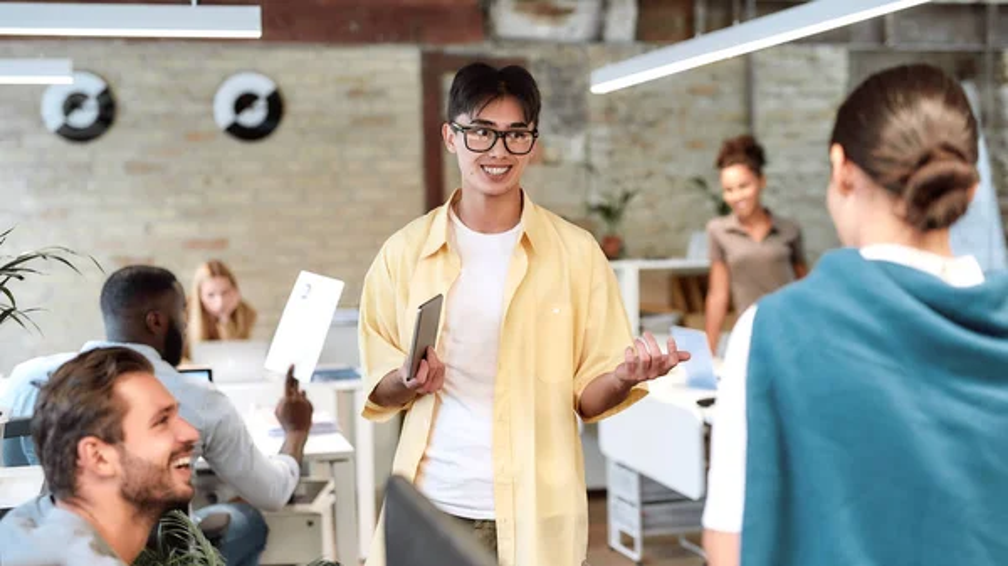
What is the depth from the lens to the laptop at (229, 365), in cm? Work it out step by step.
Opposite edges: (191, 362), (265, 360)
Real span parallel to the image plane ≈ 28.7 cm
Span in the image = √((265 - 191)² + (362 - 360)²) = 74 px
Focal length ≈ 1200 px
Depth = focal length × real span / span in the image = 1200 × 28.7 / 74 = 465.4 cm
